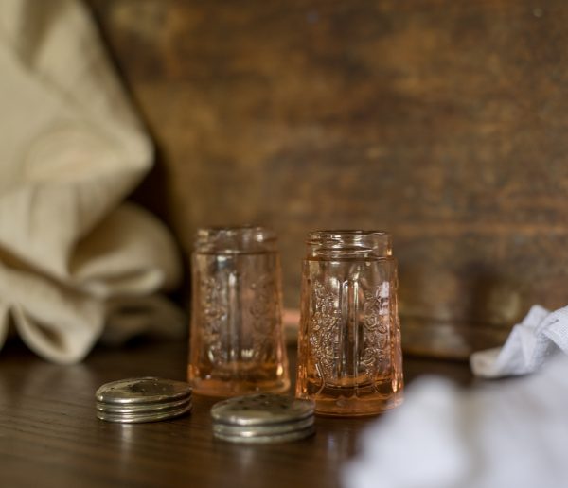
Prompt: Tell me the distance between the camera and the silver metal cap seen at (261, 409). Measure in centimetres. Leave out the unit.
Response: 50.3

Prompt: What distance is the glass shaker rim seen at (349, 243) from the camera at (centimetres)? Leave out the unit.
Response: 54.7

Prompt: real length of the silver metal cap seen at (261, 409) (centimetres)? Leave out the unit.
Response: 3.9

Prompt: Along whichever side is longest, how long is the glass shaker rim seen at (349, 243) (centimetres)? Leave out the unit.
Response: 3.5

